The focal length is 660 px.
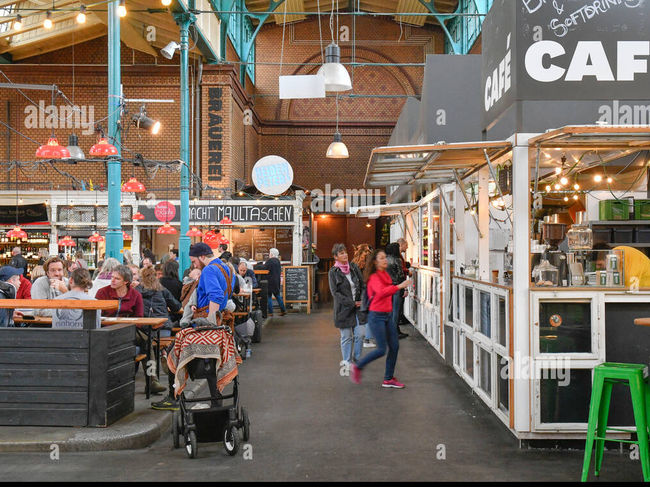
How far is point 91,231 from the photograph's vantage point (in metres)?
19.8

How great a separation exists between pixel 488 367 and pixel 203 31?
15084 millimetres

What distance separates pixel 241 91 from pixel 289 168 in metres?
7.61

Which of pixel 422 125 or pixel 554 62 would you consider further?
pixel 422 125

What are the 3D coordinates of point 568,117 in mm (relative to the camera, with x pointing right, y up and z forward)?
(3288, 1705, 8779)

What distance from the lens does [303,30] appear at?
26683 millimetres

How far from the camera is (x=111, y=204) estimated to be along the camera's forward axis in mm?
9646

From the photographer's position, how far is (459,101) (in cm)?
1180

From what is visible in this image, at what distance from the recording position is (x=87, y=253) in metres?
20.1

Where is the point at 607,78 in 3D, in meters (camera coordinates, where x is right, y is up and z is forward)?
(2.41, 1.41, 5.53)

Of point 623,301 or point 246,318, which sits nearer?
point 623,301

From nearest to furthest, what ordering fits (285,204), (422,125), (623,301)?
(623,301) → (422,125) → (285,204)

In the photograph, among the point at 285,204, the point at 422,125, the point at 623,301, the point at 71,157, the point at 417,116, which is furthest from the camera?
the point at 285,204

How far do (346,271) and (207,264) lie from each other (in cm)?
189

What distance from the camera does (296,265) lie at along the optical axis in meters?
18.3

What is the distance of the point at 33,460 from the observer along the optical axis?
5.17 m

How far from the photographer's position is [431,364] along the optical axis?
30.8ft

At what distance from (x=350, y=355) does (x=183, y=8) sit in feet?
36.3

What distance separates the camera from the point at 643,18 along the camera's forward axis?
5494mm

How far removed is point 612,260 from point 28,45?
20.5m

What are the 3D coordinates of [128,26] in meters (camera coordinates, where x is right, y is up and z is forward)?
(-5.44, 6.02, 18.35)

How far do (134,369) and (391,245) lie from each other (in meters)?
5.50

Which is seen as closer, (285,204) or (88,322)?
(88,322)
